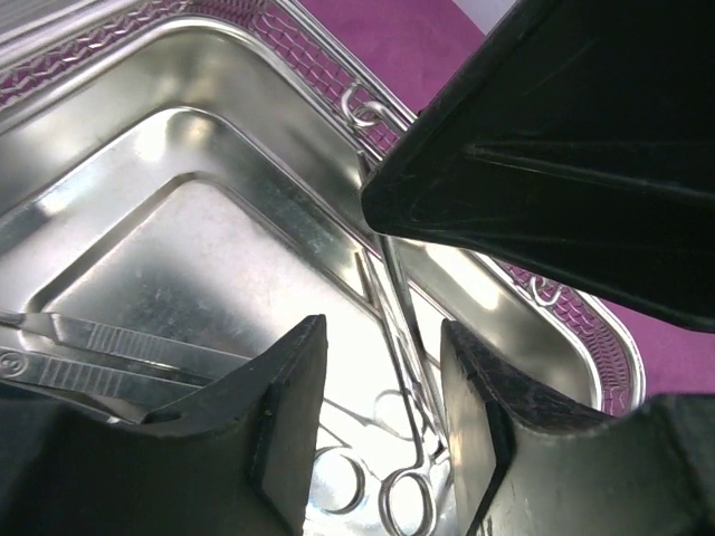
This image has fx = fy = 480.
the spot at (384, 207) camera depth (cm): 10.6
the spot at (216, 143) distance to camera (cm): 21.3
lens-to-spot at (690, 275) distance (cm): 7.8
